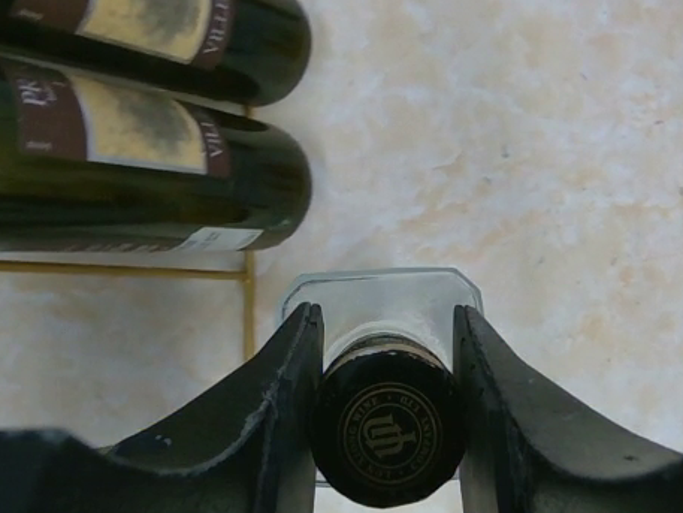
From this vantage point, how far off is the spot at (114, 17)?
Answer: I'd estimate 26.3cm.
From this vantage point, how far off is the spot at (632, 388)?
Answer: I'd estimate 46.1cm.
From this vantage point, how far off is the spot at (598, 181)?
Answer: I'd estimate 46.4cm.
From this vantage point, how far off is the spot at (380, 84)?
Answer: I'd estimate 43.2cm.
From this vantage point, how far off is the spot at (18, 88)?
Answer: I'd estimate 23.9cm.
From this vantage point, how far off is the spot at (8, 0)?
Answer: I'd estimate 23.8cm.
